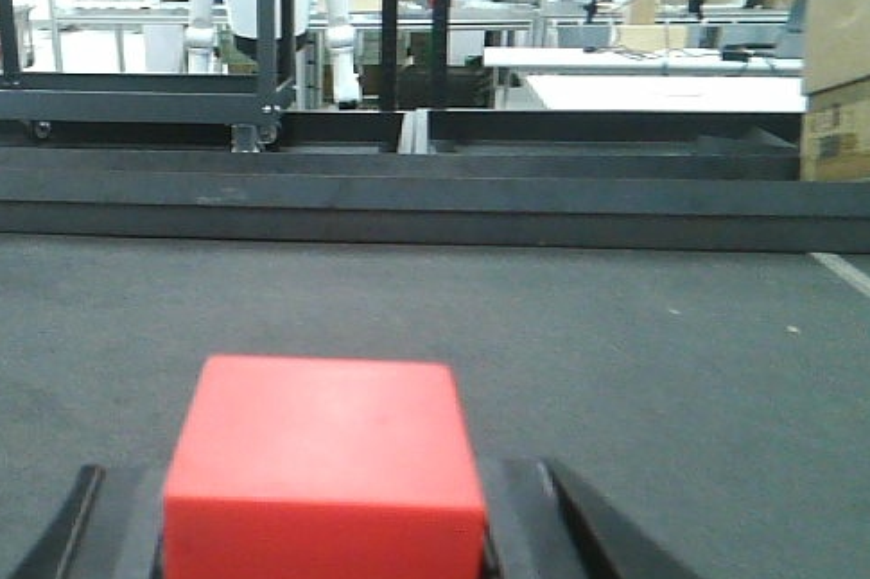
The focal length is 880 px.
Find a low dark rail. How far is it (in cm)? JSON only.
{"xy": [311, 203], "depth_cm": 98.2}
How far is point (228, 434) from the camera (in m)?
0.097
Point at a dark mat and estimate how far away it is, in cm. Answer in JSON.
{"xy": [634, 346], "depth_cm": 72.9}
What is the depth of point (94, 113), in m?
1.684
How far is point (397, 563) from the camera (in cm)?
9.0
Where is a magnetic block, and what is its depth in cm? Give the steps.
Pixel: (327, 545)
Opposite edges: (161, 543), (484, 555)
Apparent span = sqrt((484 - 161)**2 + (555 - 543)**2) = 323 px
True span ~ 3.3 cm
Distance from the camera = focal length * true span / apparent span = 880 * 3.3 / 323 = 9.0 cm
